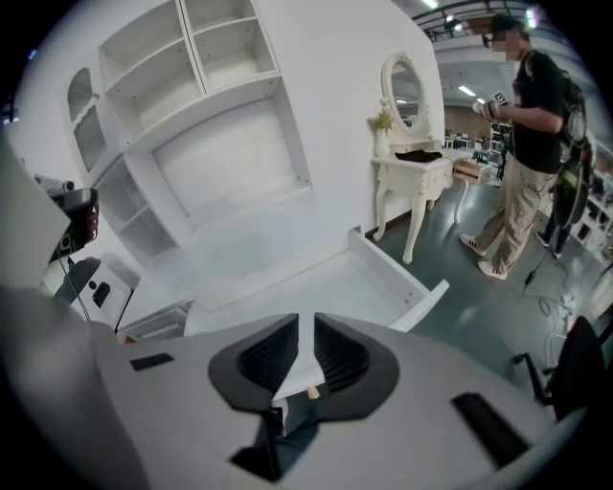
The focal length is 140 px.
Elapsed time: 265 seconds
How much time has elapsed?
The elapsed time is 265 seconds.
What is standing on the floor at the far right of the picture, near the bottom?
It looks like a black chair, only partly in view.
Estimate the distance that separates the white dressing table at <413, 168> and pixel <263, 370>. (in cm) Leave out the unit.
106.2
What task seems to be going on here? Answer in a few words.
Opening or closing a drawer
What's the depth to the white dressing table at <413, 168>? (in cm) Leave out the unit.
69.4
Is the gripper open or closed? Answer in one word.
Open
